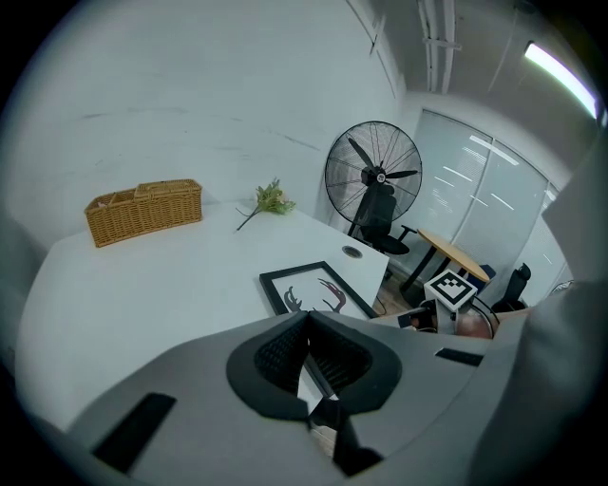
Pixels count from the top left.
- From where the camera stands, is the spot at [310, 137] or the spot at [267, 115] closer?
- The spot at [267, 115] is closest.
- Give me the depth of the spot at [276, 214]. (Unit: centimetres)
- Estimated at 52.6 centimetres.
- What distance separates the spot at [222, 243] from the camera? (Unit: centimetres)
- Depth: 30.3 centimetres.
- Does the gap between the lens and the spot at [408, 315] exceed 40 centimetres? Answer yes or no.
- no
